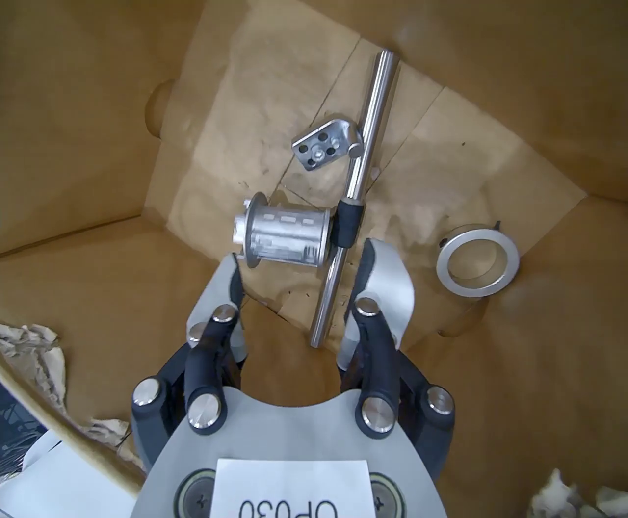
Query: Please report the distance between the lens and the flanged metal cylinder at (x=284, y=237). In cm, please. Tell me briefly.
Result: I'd say 15.9 cm.
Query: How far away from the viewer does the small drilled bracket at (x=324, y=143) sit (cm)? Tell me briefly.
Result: It's about 15.7 cm away.
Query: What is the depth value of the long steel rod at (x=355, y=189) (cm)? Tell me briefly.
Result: 16.2 cm from the camera.
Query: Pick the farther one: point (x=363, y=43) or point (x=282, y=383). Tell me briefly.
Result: Point (x=282, y=383) is the more distant one.
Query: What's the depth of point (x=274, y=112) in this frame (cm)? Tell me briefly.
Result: That's 17.3 cm.
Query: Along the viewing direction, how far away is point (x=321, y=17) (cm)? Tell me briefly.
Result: The camera is 14.2 cm from point (x=321, y=17).
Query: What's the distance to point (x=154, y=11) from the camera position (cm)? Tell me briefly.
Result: That's 13.2 cm.
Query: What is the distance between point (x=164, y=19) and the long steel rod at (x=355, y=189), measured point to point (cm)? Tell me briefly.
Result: 16.7 cm or so.
